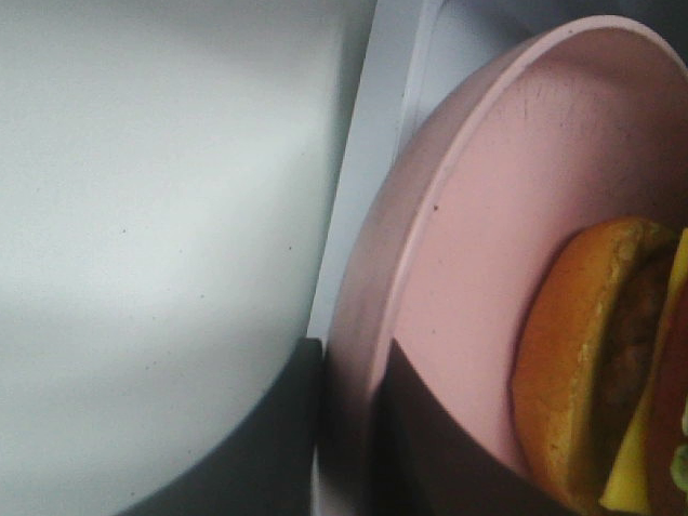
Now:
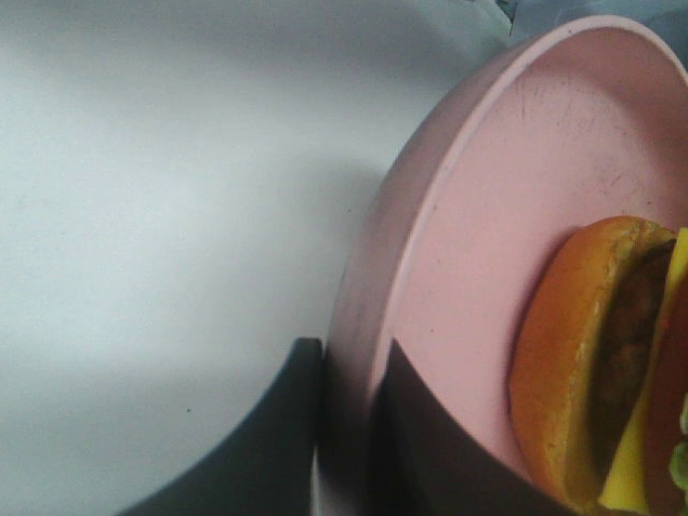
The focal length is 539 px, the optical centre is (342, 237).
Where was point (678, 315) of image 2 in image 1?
moved
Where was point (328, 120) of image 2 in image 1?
[50, 119]
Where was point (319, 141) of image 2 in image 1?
[34, 154]
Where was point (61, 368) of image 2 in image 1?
out of view
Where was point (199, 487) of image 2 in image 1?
on the gripper
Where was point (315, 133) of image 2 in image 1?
[22, 143]
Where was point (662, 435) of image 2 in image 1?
moved
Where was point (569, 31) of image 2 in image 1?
moved
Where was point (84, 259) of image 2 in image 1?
out of view
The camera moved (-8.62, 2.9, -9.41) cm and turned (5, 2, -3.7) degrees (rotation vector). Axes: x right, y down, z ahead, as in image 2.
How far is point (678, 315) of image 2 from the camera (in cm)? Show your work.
In image 1: it moved, so can't triangulate
Depth by eye ≈ 14.1 cm
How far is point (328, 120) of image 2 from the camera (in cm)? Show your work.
In image 1: (50, 119)
Lens distortion: small
Without the rotation = (50, 119) rotated by (-5, -2, 3.7) degrees = (37, 147)
Parallax in x = 37 − 328 = -291 px
Pixels from centre = 37 − 342 = -305 px
Depth = (focal length × move right − pixels from centre × move ahead) / parallax = (539 × (-8.62) − (-305) × (-9.41)) / (-291) = (-4646.18 − 2870.05) / (-291) = -7516.23 / (-291) = 25.8 cm
